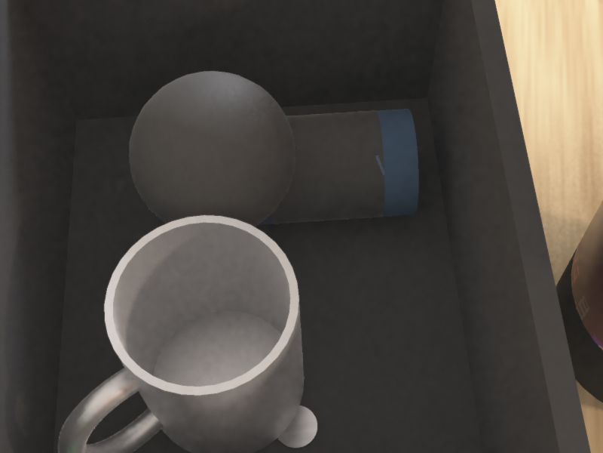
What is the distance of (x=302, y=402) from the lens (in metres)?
0.391

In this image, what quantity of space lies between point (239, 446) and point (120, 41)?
0.190 metres

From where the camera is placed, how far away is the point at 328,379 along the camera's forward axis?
0.396m

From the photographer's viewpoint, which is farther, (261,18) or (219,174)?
(261,18)

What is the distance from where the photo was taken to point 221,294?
39.0cm

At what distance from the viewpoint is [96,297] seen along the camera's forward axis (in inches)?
16.42

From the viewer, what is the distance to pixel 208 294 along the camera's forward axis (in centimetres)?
38.8

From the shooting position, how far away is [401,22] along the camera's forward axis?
0.413 metres

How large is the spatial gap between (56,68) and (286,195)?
0.130 metres

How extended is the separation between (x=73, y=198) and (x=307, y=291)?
12.6 centimetres

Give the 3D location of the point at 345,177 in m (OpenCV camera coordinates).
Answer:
(0.019, -0.021, 0.395)

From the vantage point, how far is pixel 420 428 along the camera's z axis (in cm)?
38.5

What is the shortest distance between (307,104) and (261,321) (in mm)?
124

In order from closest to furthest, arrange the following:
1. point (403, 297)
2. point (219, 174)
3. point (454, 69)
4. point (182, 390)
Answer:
point (182, 390)
point (219, 174)
point (454, 69)
point (403, 297)

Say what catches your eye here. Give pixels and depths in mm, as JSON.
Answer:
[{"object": "ball", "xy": [212, 149], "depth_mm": 329}, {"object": "coin", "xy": [300, 429], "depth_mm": 383}]

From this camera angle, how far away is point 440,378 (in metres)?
0.395

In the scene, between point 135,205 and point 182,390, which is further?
point 135,205

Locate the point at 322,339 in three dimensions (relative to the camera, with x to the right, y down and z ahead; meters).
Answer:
(0.010, 0.051, 0.405)
